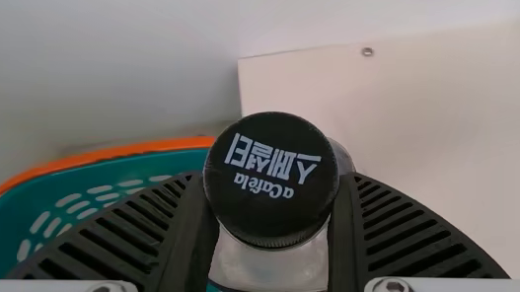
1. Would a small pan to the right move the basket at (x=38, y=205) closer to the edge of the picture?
Yes
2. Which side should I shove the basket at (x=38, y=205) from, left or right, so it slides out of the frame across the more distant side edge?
Left
